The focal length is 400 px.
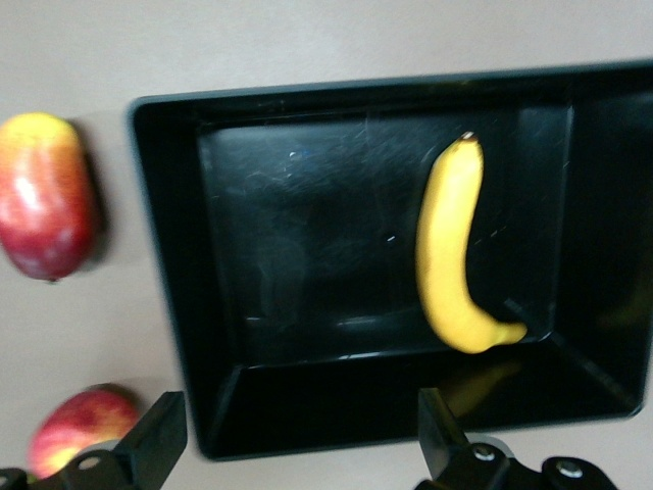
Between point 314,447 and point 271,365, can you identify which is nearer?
point 314,447

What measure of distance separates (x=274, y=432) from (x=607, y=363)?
0.265 m

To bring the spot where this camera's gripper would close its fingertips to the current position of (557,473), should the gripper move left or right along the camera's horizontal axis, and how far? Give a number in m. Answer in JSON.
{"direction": "right", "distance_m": 0.065}

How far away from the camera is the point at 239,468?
1.319ft

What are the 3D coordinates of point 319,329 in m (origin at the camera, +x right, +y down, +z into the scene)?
(-0.009, 0.072, 0.359)

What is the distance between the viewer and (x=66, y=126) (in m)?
0.279

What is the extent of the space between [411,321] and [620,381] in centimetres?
16.4

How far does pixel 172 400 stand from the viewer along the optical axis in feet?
0.455

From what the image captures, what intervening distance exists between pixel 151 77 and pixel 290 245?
0.548 feet

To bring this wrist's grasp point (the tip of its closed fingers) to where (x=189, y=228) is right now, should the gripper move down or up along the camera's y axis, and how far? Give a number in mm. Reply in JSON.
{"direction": "up", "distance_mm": 77}

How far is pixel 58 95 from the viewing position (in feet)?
0.971

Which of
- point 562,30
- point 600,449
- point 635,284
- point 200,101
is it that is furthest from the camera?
point 600,449

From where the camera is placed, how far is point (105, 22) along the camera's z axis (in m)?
0.285

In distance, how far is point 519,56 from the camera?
1.002 ft

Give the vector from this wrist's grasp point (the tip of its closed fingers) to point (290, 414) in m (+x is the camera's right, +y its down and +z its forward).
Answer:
(-0.020, 0.067, 0.143)

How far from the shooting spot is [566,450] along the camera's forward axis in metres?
0.416

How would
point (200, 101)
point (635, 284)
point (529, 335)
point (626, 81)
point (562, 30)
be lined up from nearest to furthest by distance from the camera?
point (200, 101), point (626, 81), point (635, 284), point (562, 30), point (529, 335)

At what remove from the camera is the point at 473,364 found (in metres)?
0.350

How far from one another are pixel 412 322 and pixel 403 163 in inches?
5.63

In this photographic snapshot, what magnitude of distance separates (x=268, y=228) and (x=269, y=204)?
0.065ft

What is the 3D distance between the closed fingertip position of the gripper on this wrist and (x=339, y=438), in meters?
0.139

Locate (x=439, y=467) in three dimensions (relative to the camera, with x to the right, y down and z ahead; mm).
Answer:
(33, 66, 119)

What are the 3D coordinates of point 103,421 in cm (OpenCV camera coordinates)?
(-18.8, 14.2, 32.5)

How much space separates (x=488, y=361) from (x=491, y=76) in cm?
24.3

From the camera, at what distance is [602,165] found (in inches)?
11.59

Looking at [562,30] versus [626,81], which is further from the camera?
[562,30]

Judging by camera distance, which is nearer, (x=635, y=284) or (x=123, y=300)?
(x=635, y=284)
